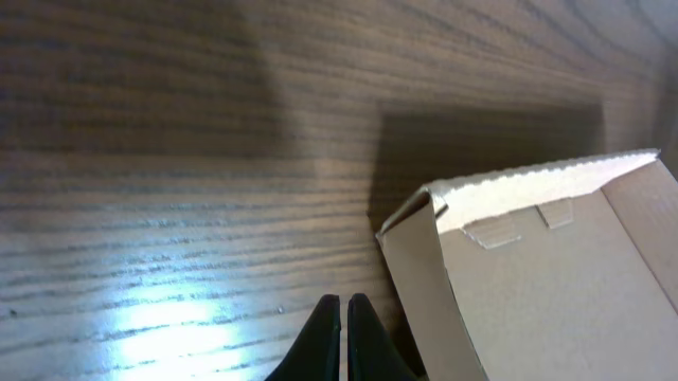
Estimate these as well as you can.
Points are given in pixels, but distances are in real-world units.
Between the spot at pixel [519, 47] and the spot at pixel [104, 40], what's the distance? 0.185 metres
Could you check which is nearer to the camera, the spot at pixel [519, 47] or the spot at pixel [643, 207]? The spot at pixel [519, 47]
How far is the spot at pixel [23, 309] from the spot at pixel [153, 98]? 0.070 metres
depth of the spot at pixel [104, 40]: 0.091 metres
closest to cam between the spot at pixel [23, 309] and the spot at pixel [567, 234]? The spot at pixel [23, 309]
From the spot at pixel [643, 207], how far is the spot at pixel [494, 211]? 0.131 metres
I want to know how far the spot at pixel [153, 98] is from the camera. 0.101 metres
